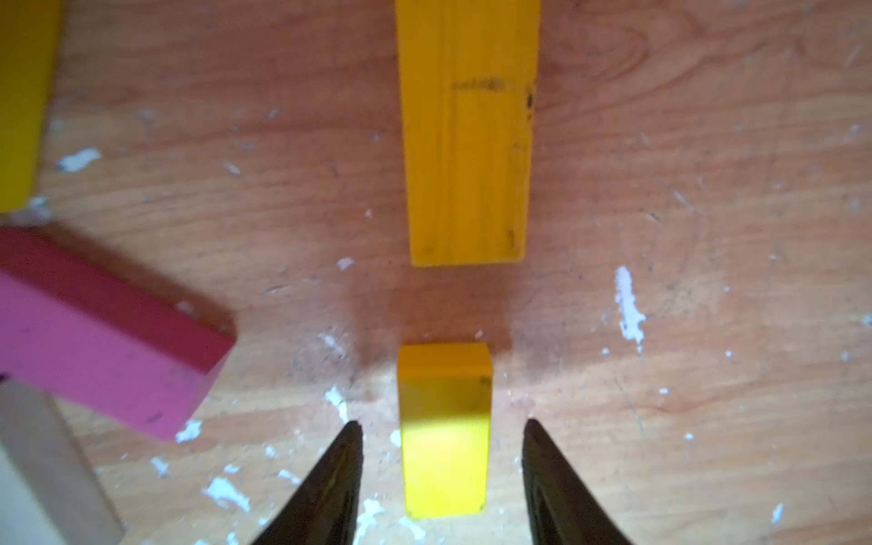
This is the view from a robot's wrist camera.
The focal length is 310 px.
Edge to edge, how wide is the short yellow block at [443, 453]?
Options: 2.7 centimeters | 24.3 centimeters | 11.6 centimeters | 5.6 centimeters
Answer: 2.7 centimeters
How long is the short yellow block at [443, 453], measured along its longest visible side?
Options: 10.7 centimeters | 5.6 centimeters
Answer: 5.6 centimeters
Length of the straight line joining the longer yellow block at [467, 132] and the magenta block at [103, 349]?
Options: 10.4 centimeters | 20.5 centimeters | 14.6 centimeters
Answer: 10.4 centimeters
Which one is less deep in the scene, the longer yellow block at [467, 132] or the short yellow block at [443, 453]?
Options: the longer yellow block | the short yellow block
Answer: the longer yellow block
